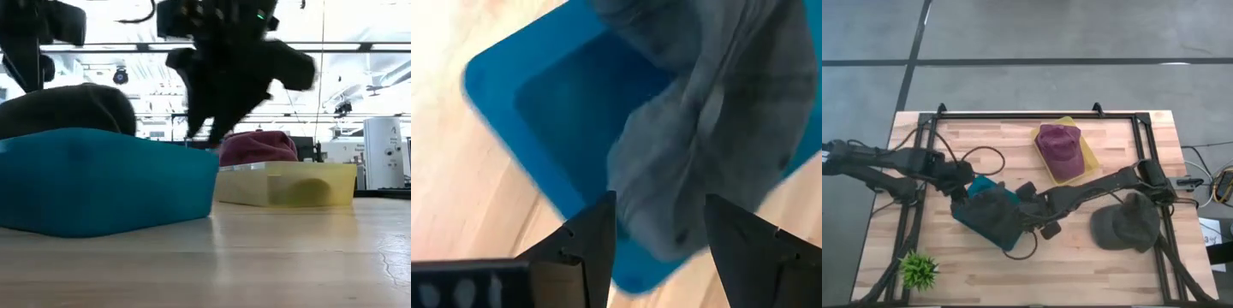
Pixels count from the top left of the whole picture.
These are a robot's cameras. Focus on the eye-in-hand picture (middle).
(1) Seen from the camera, which is farther off, the spot at pixel [736, 293] or the spot at pixel [459, 55]?
Solution: spot at pixel [459, 55]
(2) distance camera the spot at pixel [481, 130]
Measure in centimeters.
Solution: 22.2
(3) Tell me the distance between the camera and the spot at pixel [523, 247]. Measure in centimeters.
Solution: 23.5
(4) distance camera the spot at pixel [504, 203]
Measure in centimeters.
Solution: 23.0
(5) What's the distance from my viewpoint to the spot at pixel [628, 66]? Measure in centimeters.
Solution: 22.6
